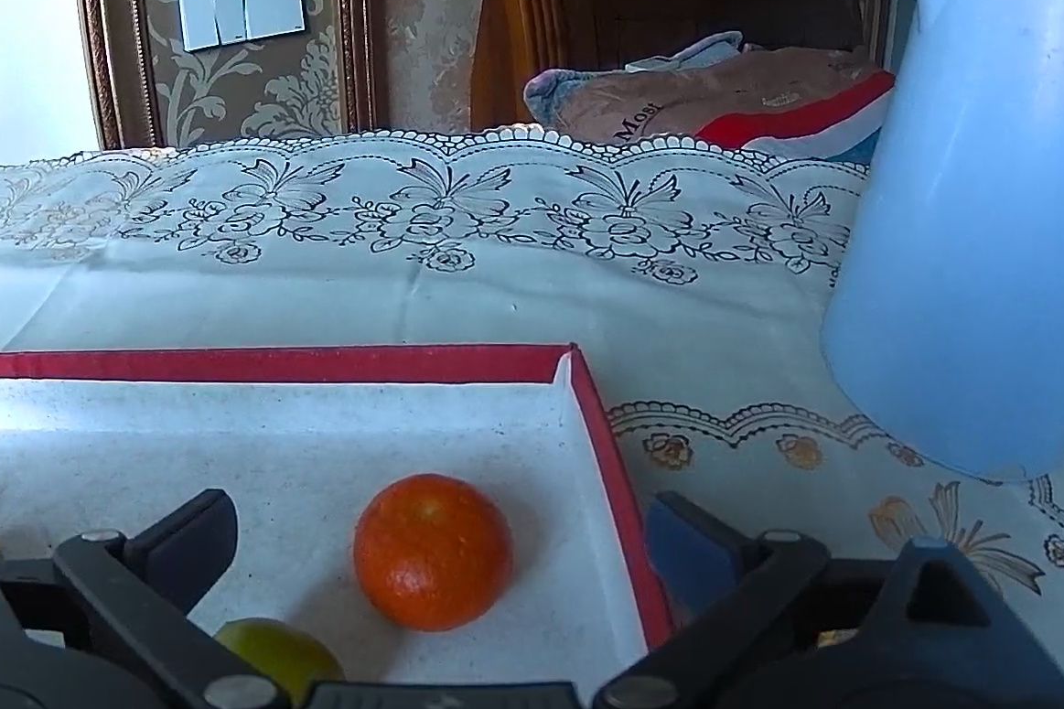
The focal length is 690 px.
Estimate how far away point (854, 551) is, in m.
0.187
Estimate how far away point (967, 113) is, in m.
0.184
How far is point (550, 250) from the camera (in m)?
0.371
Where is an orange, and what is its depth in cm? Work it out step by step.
Pixel: (433, 546)
Opposite edges: (374, 496), (487, 609)
Size in the image = √((487 − 374)² + (609 − 496)²) = 160 px
Actual size ≈ 4.2 cm
Depth = focal length × actual size / size in the image = 690 × 4.2 / 160 = 18.1 cm
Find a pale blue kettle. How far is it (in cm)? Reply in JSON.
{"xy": [1012, 291], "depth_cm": 18.6}
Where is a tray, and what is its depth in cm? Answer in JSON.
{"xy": [37, 447], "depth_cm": 23.2}
